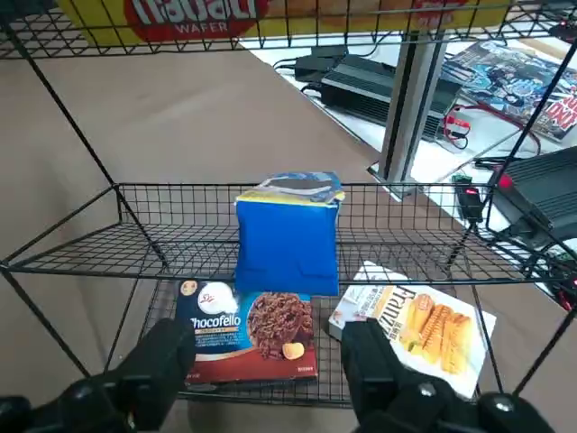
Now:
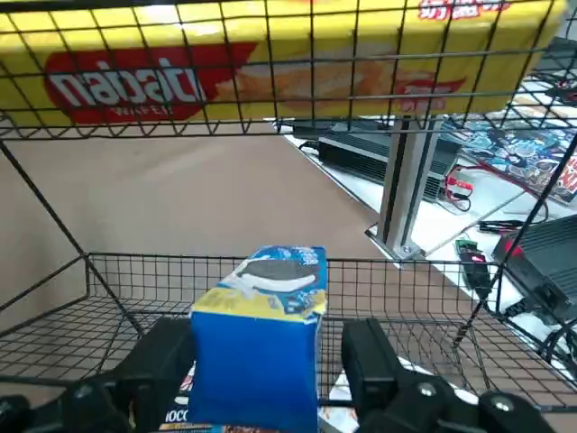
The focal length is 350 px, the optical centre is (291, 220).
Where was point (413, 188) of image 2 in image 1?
[413, 126]
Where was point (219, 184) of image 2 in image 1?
[225, 127]
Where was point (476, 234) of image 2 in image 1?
[471, 170]
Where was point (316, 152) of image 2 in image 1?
[319, 95]
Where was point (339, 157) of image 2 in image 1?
[342, 99]
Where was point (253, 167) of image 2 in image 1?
[257, 110]
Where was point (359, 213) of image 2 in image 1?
[361, 153]
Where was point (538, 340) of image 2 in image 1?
[521, 258]
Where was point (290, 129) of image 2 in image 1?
[292, 71]
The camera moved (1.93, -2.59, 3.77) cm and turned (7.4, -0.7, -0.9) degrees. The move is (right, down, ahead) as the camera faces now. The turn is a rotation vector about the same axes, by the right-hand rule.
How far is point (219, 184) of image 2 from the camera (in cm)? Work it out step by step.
Same point in image 1: (225, 127)
Lens distortion: small
Corrected for the turn = (225, 127) rotated by (-7.4, 0.7, 0.9) degrees = (232, 173)
Parallax in x = 232 - 219 = 13 px
Pixels from centre = 232 - 291 = -59 px
Depth = (focal length * move right - pixels from centre * move ahead) / parallax = (350 * 1.93 - (-59) * 3.77) / 13 = (675.5 - (-222.43)) / 13 = 897.93 / 13 = 69.1 cm
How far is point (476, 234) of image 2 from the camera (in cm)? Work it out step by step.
Same point in image 1: (471, 170)
Lens distortion: small
Corrected for the turn = (471, 170) rotated by (-7.4, 0.7, 0.9) degrees = (475, 218)
Parallax in y = 218 - 234 = -16 px
Pixels from centre = 218 - 220 = -2 px
Depth = (focal length * move down - pixels from centre * move ahead) / parallax = (350 * (-2.59) - (-2) * 3.77) / (-16) = (-906.5 - (-7.54)) / (-16) = -898.96 / (-16) = 56.2 cm
